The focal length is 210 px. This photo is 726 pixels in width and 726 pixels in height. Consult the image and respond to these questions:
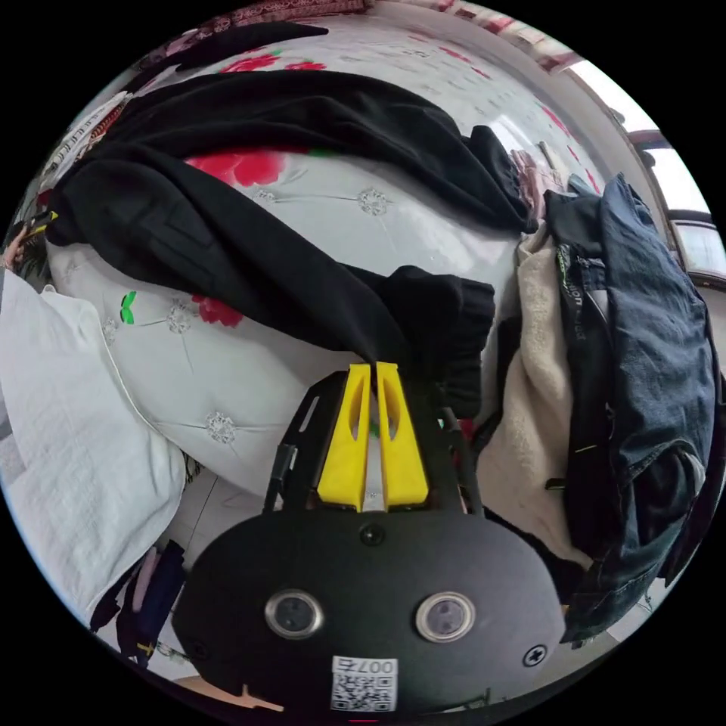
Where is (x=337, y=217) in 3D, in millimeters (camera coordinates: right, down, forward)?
(-24, -154, 184)

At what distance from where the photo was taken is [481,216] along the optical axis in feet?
0.64

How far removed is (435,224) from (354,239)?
10.0 centimetres

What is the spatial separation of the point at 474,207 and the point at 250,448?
37.0cm

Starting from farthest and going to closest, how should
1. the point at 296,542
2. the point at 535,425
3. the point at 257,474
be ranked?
the point at 257,474, the point at 535,425, the point at 296,542

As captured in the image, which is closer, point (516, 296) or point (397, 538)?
point (397, 538)

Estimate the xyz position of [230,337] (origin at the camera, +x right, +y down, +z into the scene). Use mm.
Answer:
(-127, -31, 183)

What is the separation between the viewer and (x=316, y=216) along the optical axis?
0.590 ft

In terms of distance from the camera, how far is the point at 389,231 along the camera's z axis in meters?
0.20

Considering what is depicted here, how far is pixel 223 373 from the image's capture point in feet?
0.61

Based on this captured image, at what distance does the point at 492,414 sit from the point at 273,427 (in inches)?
10.92

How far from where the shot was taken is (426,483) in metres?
0.06

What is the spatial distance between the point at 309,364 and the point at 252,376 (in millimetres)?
58

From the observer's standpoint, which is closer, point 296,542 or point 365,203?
point 296,542

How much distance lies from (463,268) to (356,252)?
5.06 inches

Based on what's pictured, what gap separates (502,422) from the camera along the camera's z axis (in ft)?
0.71

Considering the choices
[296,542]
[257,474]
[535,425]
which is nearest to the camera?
[296,542]

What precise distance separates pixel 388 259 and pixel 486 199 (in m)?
0.15

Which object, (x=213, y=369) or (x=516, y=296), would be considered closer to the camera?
(x=213, y=369)

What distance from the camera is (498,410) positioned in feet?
0.84

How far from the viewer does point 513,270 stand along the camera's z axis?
9.19 inches

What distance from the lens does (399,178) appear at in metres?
0.19

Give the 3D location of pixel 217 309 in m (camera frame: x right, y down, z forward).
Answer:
(-0.141, -0.059, 0.177)
